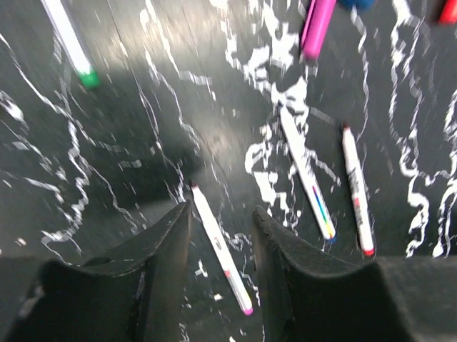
**how far ahead of the gripper tips is the green cap along its axis
I need it in metres. Return JSON.**
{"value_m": 0.053}

**On which side, left or right, of the fingers is the thin white marker pen at pixel (307, 174)? Return JSON.**
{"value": "right"}

**Moving forward 0.1 m along where it's aimed, does the hand stay short of the thin white marker pen at pixel (307, 174)? Return JSON.**
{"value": false}

**Does the green cap appear on the left or right relative to the tool tip? Return JSON.**
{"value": "left"}

